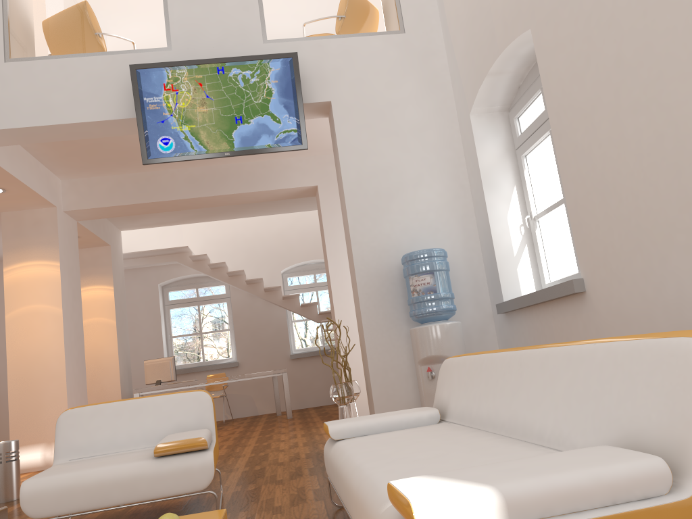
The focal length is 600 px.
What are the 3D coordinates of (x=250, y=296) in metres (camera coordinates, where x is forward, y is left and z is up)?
(11.30, 1.80, -0.69)

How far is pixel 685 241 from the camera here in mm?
2618

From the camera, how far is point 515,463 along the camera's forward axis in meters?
1.33

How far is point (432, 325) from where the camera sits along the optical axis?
180 inches

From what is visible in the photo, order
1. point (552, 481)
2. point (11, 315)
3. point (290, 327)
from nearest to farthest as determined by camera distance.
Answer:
point (552, 481) < point (11, 315) < point (290, 327)

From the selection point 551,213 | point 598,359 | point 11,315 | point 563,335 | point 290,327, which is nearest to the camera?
point 598,359

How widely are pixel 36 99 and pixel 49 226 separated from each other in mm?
2419

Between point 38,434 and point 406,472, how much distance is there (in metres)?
6.26

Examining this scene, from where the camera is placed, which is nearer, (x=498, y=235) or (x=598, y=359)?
(x=598, y=359)

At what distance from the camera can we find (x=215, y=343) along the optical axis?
13.1 m

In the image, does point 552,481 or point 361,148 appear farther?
point 361,148

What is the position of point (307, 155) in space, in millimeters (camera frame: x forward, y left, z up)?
(7727, 492, 1346)

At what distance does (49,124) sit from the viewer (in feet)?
16.5

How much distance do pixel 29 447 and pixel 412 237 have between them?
4895mm

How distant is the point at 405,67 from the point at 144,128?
236 cm

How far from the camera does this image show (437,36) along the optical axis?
218 inches

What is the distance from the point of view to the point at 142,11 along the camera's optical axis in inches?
210

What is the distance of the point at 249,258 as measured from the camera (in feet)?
37.5

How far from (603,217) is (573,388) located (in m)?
1.80

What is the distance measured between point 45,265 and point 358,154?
4152 mm

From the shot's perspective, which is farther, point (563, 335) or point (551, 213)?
point (551, 213)

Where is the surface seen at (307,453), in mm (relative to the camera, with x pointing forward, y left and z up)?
(5076, 329, -1640)

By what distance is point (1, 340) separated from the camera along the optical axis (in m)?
10.7
